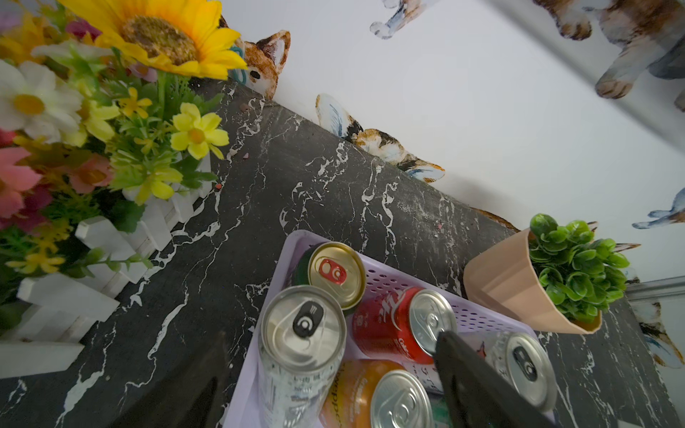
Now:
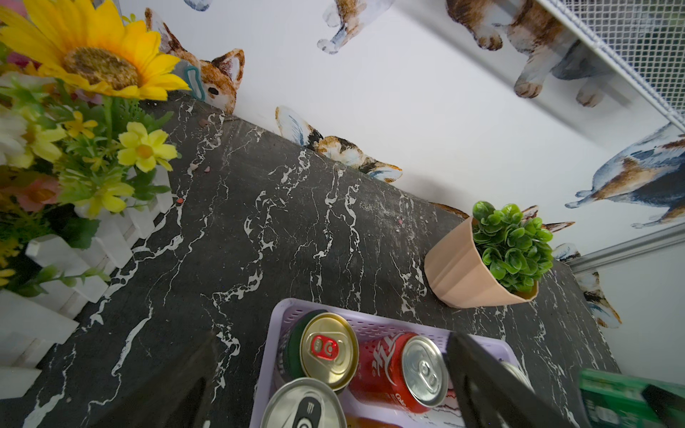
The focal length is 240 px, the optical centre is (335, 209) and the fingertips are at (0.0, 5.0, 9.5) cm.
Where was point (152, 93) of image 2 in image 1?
[212, 70]
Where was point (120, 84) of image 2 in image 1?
[178, 59]
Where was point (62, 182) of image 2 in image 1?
[114, 164]
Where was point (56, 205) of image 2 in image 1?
[105, 187]
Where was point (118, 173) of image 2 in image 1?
[168, 157]
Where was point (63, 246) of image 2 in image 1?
[110, 228]
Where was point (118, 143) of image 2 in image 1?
[170, 126]
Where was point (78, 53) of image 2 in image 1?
[137, 22]
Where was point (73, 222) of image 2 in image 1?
[120, 204]
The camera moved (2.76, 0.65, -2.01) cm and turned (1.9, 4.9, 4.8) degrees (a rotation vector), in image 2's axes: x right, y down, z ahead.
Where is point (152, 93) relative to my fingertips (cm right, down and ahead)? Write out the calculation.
Same point in image 1: (212, 70)
Lens distortion: small
Corrected for the turn = (212, 70) rotated by (-1.9, -4.9, -4.8) degrees = (176, 86)
Parallax in x = 176 - 152 = 24 px
Pixels from centre = 176 - 335 = -159 px
Depth = (focal length · move right - pixels from centre · move ahead) / parallax = (240 · 2.76 - (-159) · (-2.01)) / 24 = (662.4 - 319.59) / 24 = 342.81 / 24 = 14.3 cm
Right of the camera ≈ -10.9 cm
Down from the camera ≈ -6.5 cm
From the fingertips = (right, down, depth) - fingertips = (-10.9, -6.5, 14.3) - (0.0, 5.0, 9.5) = (-10.9, -11.5, 4.8) cm
Would closing now pinch that exact spot? no
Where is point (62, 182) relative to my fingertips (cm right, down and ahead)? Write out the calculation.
Same point in image 1: (114, 164)
Lens distortion: small
Corrected for the turn = (114, 164) rotated by (-1.9, -4.9, -4.8) degrees = (71, 190)
Parallax in x = 71 - 62 = 9 px, too small to triangulate
Depth by eye ≈ 14.1 cm
Right of the camera = (x - centre x) · depth / focal length = (62 - 335) · 14.1 / 240 = -16.0 cm
Down from the camera = (y - centre y) · depth / focal length = (182 - 209) · 14.1 / 240 = -1.6 cm
From the fingertips = (right, down, depth) - fingertips = (-16.0, -1.6, 14.1) - (0.0, 5.0, 9.5) = (-16.0, -6.6, 4.6) cm
Would closing now pinch that exact spot? no
